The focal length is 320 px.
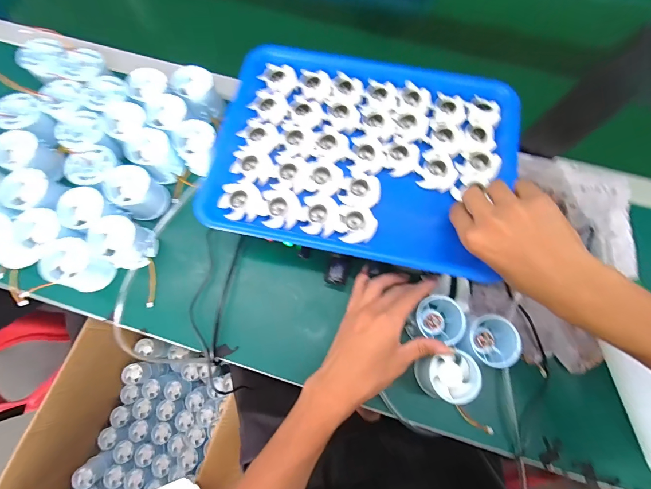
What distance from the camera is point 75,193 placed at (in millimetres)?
399

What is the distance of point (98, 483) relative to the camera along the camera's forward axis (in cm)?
80.0

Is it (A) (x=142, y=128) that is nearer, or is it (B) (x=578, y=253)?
(B) (x=578, y=253)

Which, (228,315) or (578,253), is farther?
(228,315)

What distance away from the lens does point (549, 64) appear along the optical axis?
486 millimetres

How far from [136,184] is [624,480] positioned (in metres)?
0.66

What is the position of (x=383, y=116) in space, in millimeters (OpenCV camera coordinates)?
(70, -154, 385)

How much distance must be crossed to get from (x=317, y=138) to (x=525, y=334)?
1.115ft

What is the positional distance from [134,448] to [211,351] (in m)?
0.73

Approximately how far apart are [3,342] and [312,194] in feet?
2.94

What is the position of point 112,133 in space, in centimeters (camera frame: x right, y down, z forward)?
(-27.7, -14.4, 41.7)

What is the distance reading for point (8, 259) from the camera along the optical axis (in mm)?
398

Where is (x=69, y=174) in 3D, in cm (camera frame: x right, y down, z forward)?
(-31.3, -8.5, 39.2)

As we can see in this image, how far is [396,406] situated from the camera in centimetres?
41.0

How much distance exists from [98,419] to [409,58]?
3.795ft

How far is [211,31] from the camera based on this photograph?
2.715 ft

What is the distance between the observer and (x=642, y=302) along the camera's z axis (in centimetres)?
24.1

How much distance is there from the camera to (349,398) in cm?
29.6

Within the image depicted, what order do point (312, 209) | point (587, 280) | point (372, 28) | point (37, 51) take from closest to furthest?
point (587, 280)
point (312, 209)
point (37, 51)
point (372, 28)

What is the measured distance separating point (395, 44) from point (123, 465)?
120.4 cm

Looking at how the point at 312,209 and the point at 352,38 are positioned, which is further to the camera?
the point at 352,38

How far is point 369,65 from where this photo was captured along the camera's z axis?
1.311ft

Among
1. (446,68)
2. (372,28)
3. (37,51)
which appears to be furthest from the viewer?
(372,28)
